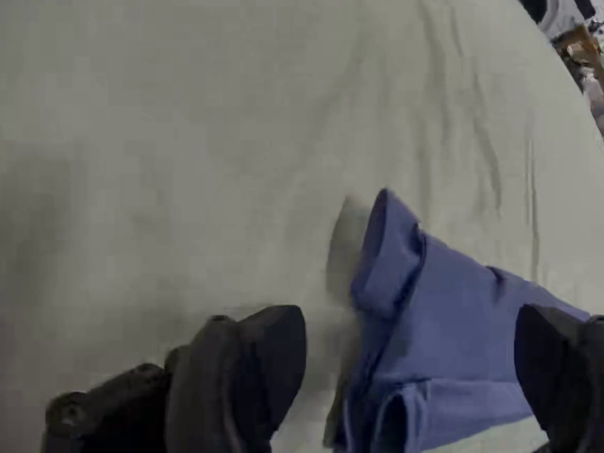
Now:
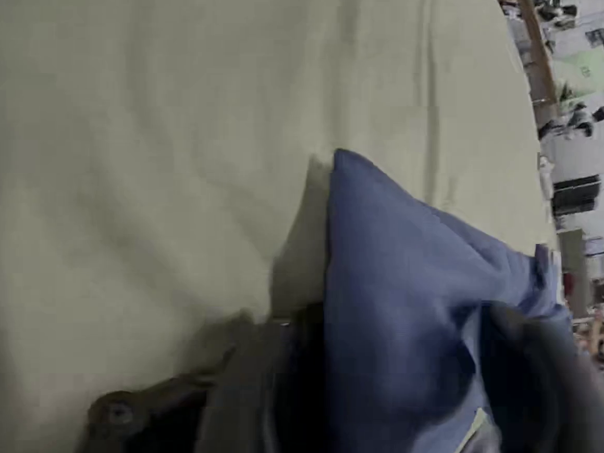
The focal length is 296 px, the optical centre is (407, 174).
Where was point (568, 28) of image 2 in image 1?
out of view
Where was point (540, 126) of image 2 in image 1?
out of view
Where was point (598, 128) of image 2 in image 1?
out of view
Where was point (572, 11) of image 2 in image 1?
out of view
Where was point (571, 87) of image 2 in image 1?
out of view
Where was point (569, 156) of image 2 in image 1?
out of view
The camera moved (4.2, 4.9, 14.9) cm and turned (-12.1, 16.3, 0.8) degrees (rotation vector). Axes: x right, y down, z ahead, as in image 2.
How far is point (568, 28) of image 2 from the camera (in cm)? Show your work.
Match in image 1: out of view, so can't triangulate
Depth ≈ 599.1 cm
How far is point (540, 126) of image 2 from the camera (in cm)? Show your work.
Match in image 1: out of view, so can't triangulate
Depth ≈ 425.2 cm
